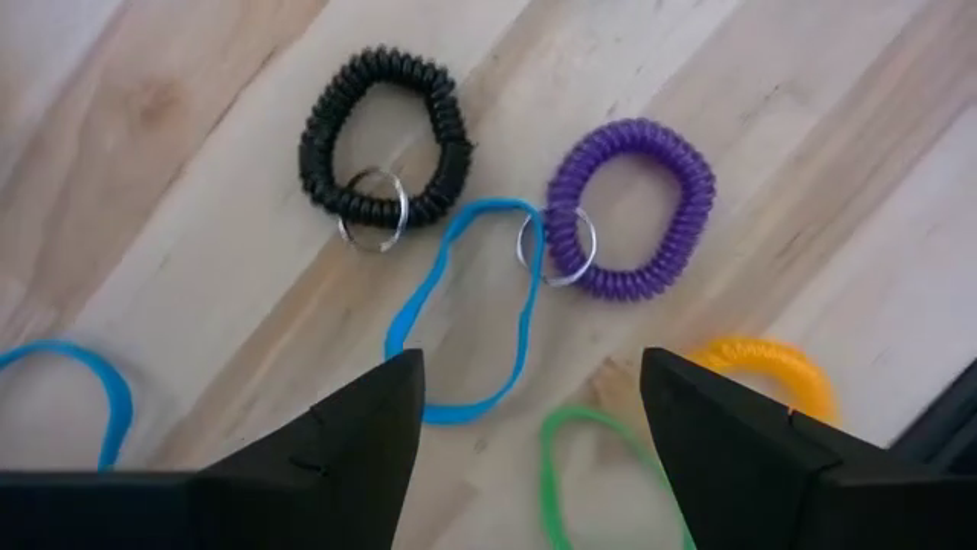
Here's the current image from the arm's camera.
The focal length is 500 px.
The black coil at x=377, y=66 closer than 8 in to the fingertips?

yes

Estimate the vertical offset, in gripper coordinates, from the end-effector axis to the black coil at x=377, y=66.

2.5 in up

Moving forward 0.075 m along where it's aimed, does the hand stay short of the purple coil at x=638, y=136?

no

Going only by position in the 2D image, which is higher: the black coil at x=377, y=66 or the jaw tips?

the black coil at x=377, y=66

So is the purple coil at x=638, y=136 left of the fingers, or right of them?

right

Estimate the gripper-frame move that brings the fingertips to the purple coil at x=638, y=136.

1.3 in to the right, 1.8 in up and 2.1 in forward

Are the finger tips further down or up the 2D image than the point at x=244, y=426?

up

